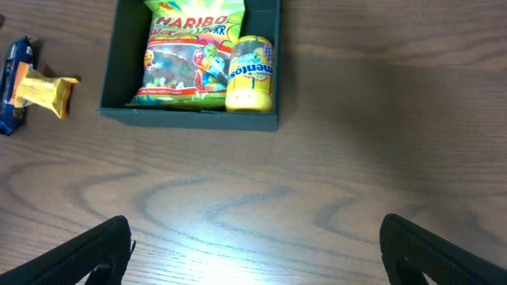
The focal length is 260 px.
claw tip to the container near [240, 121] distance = 21.5 cm
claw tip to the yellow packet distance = 39.1 cm
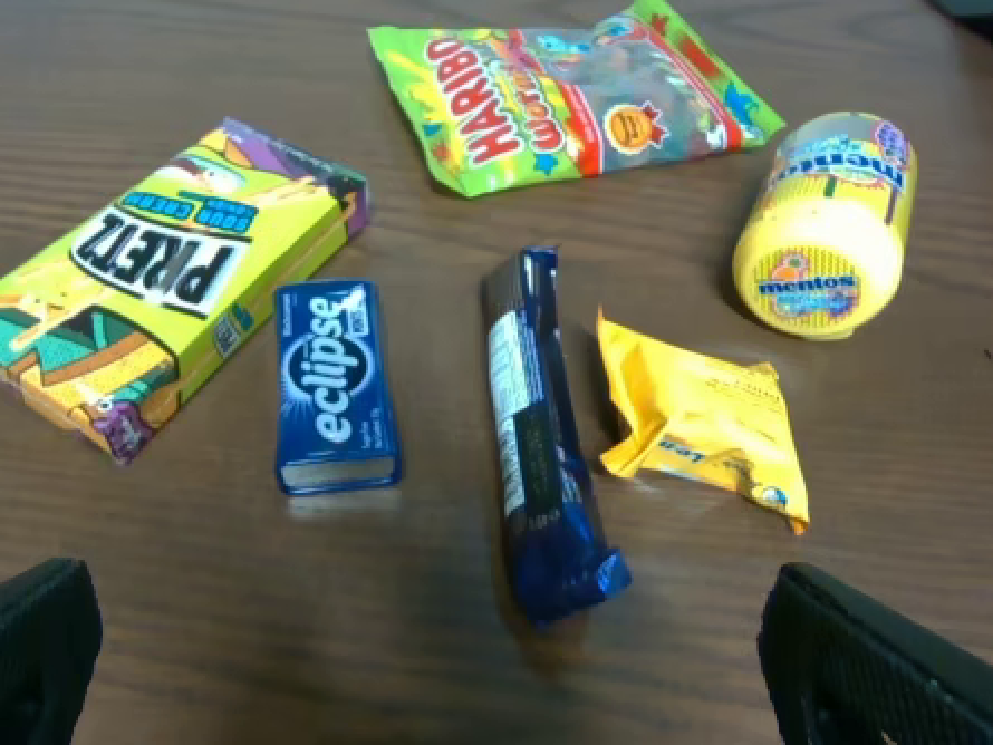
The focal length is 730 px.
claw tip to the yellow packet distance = 15.6 cm
